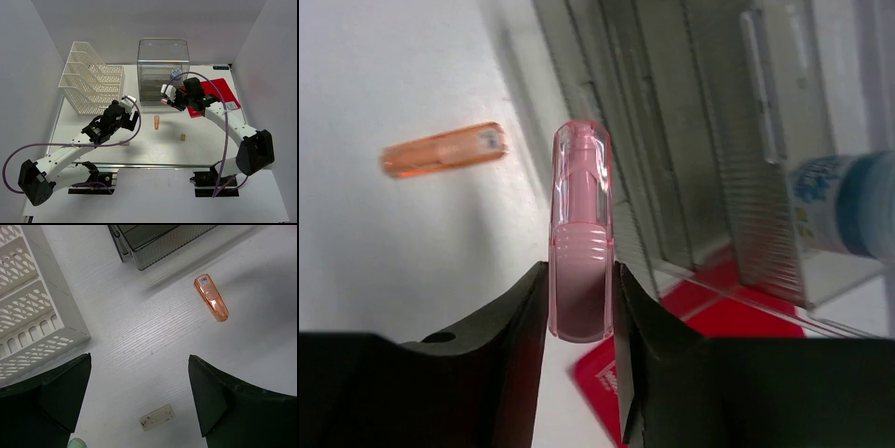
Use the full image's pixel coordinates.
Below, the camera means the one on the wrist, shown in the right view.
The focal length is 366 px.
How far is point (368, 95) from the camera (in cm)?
24.7
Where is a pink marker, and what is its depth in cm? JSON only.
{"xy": [580, 233], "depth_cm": 13.9}
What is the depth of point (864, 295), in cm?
45.6
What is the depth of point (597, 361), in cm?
31.5
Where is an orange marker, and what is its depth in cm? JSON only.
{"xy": [443, 149], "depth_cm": 25.8}
